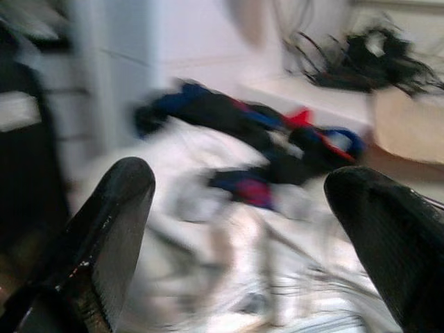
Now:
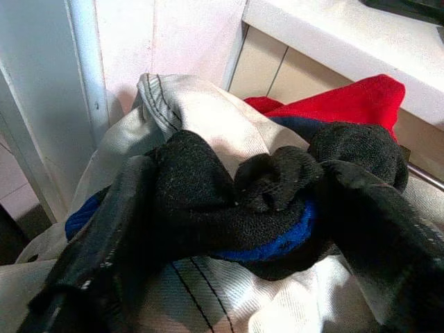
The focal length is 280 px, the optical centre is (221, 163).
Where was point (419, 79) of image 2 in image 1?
[329, 111]
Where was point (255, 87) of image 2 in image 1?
hidden
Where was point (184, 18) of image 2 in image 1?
hidden
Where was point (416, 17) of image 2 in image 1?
[346, 90]
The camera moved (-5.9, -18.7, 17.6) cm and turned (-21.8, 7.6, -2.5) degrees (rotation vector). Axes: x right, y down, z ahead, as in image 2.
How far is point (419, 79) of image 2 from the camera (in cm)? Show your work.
Same point in image 1: (329, 111)
Lens distortion: small
Without the rotation = (329, 111) rotated by (21.8, -7.6, 2.5) degrees = (306, -4)
Shift in x = 306 - 419 = -113 px
Pixels from centre = 306 - 221 = 85 px
Depth = (focal length × move right - pixels from centre × move ahead) / shift = (280 × (-5.9) - 85 × 17.6) / (-113) = (-1652 - 1496) / (-113) = -3148 / (-113) = 27.9 cm
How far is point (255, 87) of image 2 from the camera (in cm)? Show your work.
Same point in image 1: hidden, so can't triangulate
Depth ≈ 39.6 cm
